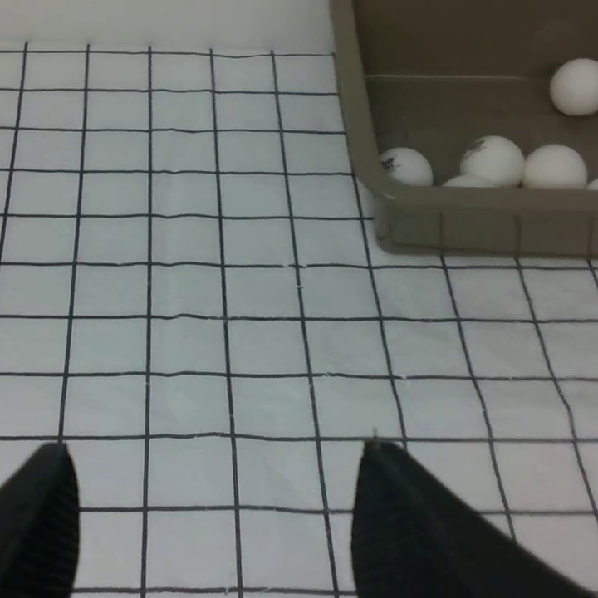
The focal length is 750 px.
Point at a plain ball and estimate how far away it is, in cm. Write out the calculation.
Location: (580, 88)
Edges: (581, 58), (581, 115)
Span in the image = 115 - 58 = 57 px
Physical span: about 4.0 cm
Distance from the camera = focal length * physical span / span in the image = 750 * 4.0 / 57 = 52.6 cm
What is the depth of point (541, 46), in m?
0.55
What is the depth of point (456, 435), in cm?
43.0
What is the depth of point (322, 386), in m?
0.44
